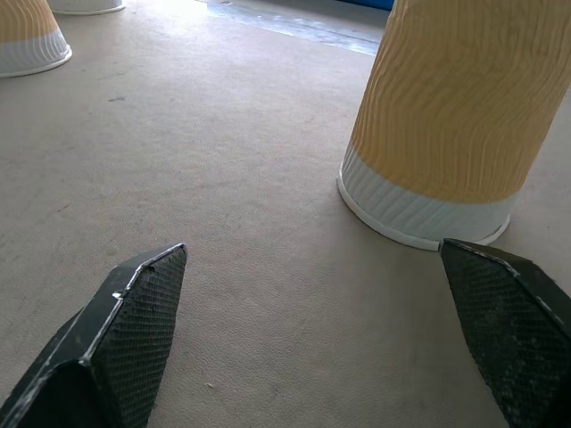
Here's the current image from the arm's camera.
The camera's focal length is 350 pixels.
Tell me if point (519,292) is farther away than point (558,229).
No.

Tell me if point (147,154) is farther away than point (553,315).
Yes.

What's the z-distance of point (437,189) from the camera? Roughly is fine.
11 cm.

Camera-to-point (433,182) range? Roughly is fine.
11 cm.

